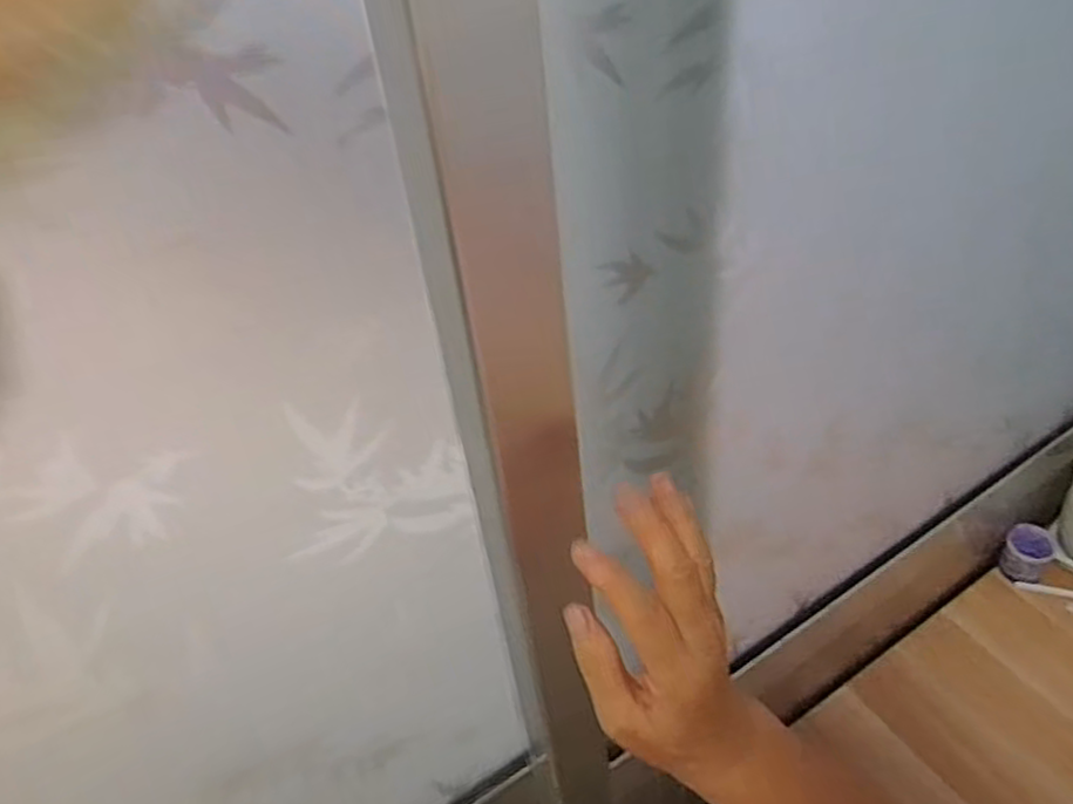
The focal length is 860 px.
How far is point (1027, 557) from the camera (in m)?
0.975
